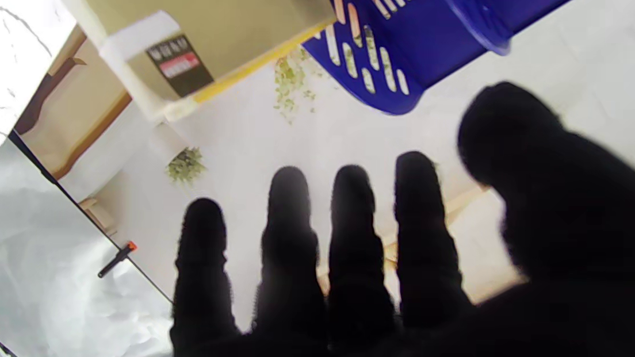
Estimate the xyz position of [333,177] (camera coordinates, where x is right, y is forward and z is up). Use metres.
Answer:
(0.025, 0.525, 0.002)

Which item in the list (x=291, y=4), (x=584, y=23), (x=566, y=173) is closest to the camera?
(x=566, y=173)

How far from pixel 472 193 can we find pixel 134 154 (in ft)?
1.913

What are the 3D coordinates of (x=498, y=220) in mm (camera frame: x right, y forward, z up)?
(302, 534, -70)

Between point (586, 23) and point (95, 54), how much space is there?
67.9 cm

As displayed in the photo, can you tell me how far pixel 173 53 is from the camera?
120 millimetres

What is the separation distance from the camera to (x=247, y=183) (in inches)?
21.60

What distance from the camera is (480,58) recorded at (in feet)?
1.436

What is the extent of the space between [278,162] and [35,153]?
0.453 m

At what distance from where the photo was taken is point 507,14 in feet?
0.782

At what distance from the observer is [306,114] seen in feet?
1.573

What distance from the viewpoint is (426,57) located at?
0.280m

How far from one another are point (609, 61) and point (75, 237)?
1.325 meters

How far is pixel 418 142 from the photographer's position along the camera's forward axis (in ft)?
1.621

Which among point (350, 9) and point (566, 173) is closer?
point (566, 173)

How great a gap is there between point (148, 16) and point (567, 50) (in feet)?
1.647

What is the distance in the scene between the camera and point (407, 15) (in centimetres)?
26.8

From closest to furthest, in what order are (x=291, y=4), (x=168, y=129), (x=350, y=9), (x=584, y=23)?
1. (x=291, y=4)
2. (x=350, y=9)
3. (x=584, y=23)
4. (x=168, y=129)

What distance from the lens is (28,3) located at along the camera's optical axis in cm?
25.5

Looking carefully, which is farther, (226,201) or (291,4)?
(226,201)

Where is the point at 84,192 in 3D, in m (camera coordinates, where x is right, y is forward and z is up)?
(-0.442, 0.573, -0.027)

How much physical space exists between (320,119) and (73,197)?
1.633 feet

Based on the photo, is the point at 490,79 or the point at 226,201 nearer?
the point at 490,79
